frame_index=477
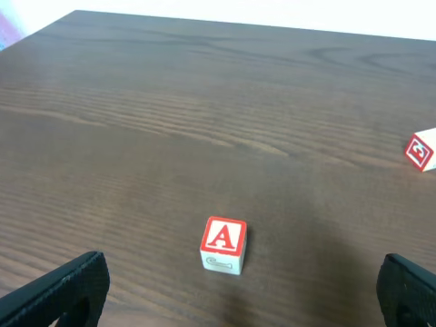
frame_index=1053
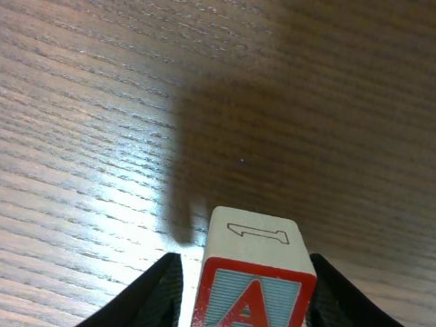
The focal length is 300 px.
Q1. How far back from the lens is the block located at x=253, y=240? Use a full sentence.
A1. From where the picture was taken, the block located at x=253, y=240 is about 8.1 cm away.

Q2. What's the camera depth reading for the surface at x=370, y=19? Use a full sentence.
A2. Along the camera's viewing axis, the surface at x=370, y=19 is 8.4 cm out.

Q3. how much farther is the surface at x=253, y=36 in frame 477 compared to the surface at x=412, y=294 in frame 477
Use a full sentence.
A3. Along the optical axis, the surface at x=253, y=36 in frame 477 is offset behind the surface at x=412, y=294 in frame 477 by 45.3 cm.

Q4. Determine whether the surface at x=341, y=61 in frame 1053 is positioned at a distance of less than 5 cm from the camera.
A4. No

